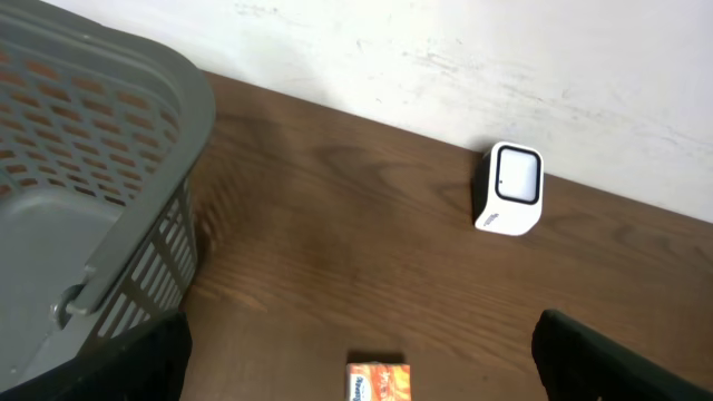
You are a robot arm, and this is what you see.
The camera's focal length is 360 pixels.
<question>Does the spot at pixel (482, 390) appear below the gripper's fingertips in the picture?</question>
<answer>yes</answer>
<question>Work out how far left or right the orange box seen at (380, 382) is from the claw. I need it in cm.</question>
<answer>2.4 to the right</answer>
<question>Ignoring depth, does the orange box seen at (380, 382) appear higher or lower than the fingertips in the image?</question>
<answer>lower</answer>
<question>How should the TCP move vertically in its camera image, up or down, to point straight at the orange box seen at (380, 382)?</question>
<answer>down</answer>
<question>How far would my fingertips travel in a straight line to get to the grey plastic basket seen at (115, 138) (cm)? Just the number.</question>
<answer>35.3</answer>
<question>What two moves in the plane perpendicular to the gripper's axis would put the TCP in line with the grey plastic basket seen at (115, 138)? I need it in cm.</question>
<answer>23.4 to the left, then 2.6 down</answer>
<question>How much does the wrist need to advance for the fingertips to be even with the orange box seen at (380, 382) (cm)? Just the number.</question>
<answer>20.3</answer>
